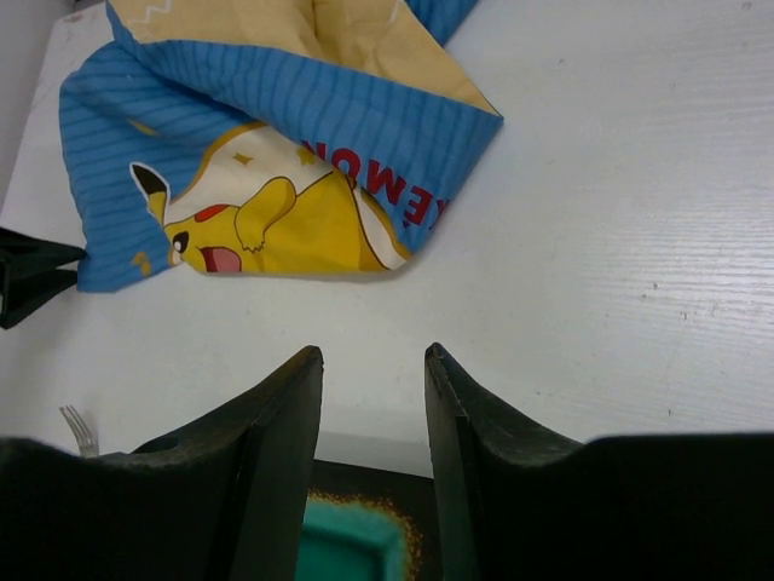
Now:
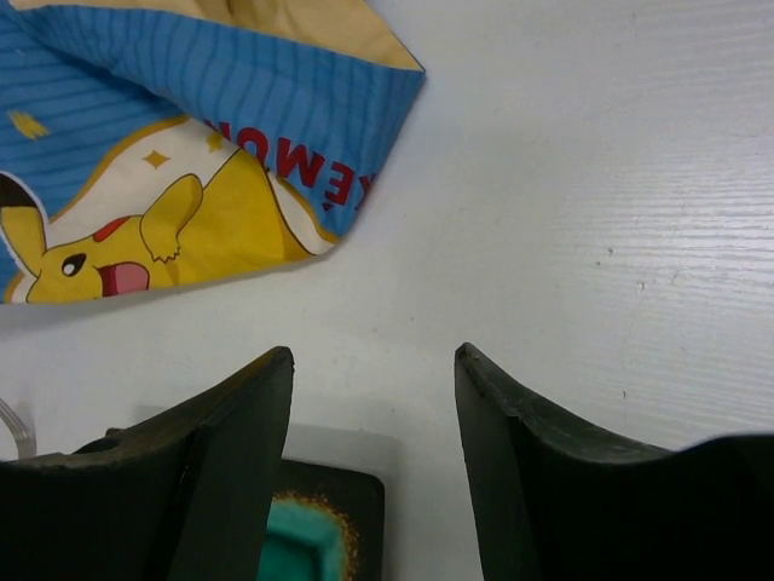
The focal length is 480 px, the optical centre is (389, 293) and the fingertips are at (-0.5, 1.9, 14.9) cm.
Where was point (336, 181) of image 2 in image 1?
[414, 203]
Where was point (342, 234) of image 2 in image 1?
[415, 251]
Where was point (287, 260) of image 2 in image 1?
[361, 270]
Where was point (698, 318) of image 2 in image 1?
[736, 346]
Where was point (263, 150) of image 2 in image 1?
[355, 169]
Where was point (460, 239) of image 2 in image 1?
[522, 266]
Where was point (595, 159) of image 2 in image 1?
[642, 205]
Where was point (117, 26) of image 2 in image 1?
[229, 58]
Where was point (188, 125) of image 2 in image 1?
[267, 132]
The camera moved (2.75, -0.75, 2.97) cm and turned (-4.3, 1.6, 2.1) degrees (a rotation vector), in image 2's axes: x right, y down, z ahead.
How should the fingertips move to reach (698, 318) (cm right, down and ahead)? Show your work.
Match in image 1: (736, 346)
Lens distortion: small
Without the rotation = (736, 346) rotated by (4.3, -1.6, -2.1) degrees = (716, 297)
Shift in y = 297 - 318 = -21 px
Pixels from centre = 297 - 293 = 4 px
Depth = (focal length × move down - pixels from centre × move ahead) / shift = (480 × (-0.75) - 4 × 2.97) / (-21) = (-360 - 11.88) / (-21) = -371.88 / (-21) = 17.7 cm
Right of the camera ≈ 11.6 cm
Down from the camera ≈ 0.9 cm
From the fingertips = (right, down, depth) - fingertips = (11.6, 0.9, 17.7) - (-0.5, 1.9, 14.9) = (12.1, -1.0, 2.8) cm
Would closing now pinch that exact spot? no
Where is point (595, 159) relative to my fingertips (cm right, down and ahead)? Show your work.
Match in image 1: (642, 205)
Lens distortion: small
Without the rotation = (642, 205) rotated by (4.3, -1.6, -2.1) degrees = (625, 160)
Shift in x = 625 - 595 = 30 px
Pixels from centre = 625 - 389 = 236 px
Depth = (focal length × move right - pixels from centre × move ahead) / shift = (480 × 2.75 - 236 × 2.97) / 30 = (1320 - 700.92) / 30 = 619.08 / 30 = 20.6 cm
Right of the camera = (x - centre x) × depth / focal length = (595 - 389) × 20.6 / 480 = 8.8 cm
Down from the camera = (y - centre y) × depth / focal length = (159 - 293) × 20.6 / 480 = -5.8 cm
From the fingertips = (right, down, depth) - fingertips = (8.8, -5.8, 20.6) - (-0.5, 1.9, 14.9) = (9.3, -7.7, 5.7) cm
Would closing now pinch that exact spot? no
